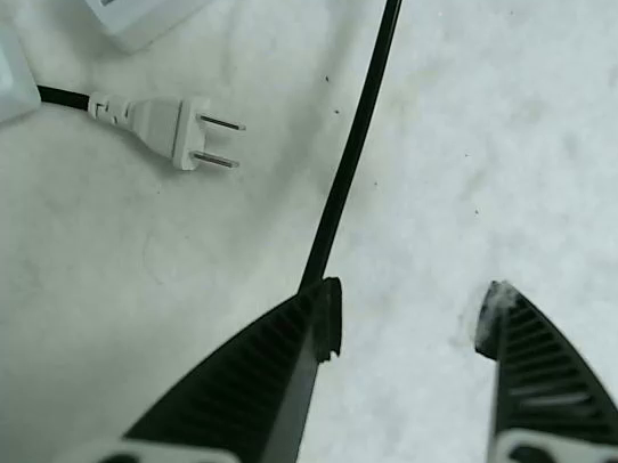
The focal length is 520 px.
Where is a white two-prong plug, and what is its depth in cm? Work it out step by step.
Pixel: (171, 124)
Edges: (164, 157), (167, 98)
Apparent size = √((167 − 164)² + (157 − 98)²) = 59 px
Actual size ≈ 2.0 cm
Distance from the camera = focal length × actual size ÷ apparent size = 520 × 2.0 ÷ 59 = 17.6 cm
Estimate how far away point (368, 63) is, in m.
0.183
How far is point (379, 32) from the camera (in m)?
0.179
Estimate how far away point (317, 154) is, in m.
0.183
